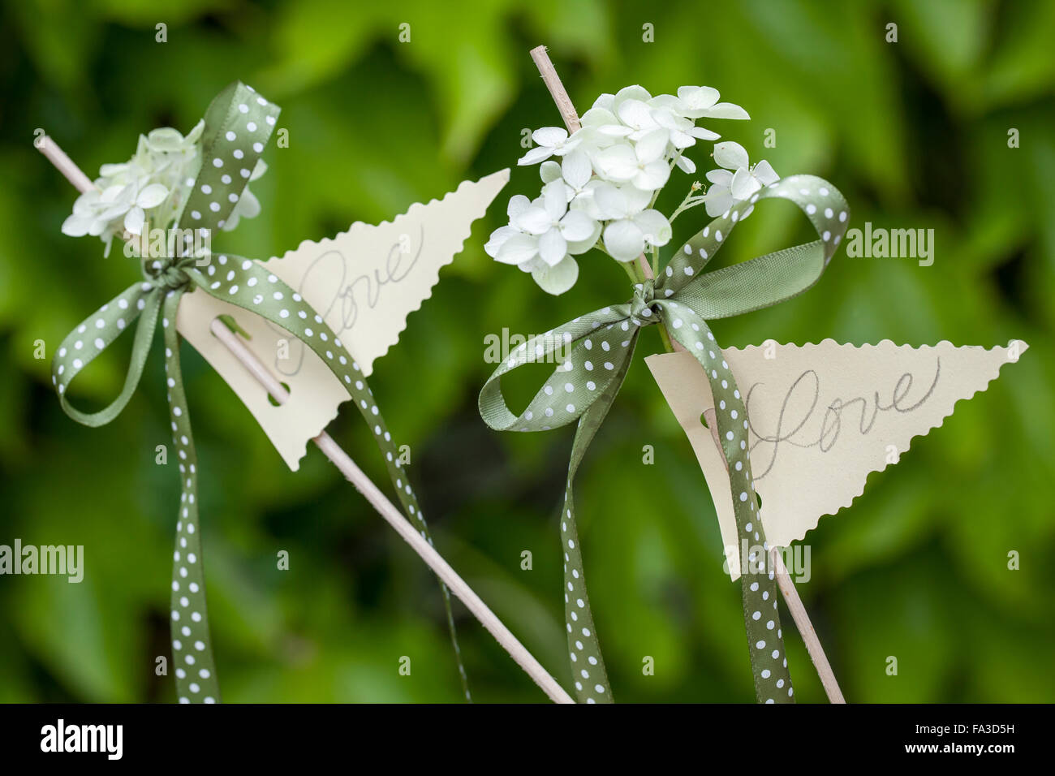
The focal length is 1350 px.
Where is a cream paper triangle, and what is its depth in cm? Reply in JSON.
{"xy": [822, 420], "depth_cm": 40.6}
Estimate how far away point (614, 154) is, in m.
0.382
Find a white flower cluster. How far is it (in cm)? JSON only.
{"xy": [604, 181], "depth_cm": 38.3}
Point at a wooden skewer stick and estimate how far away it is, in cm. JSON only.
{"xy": [710, 420], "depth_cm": 40.6}
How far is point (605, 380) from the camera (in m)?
0.409
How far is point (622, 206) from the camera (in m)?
0.380
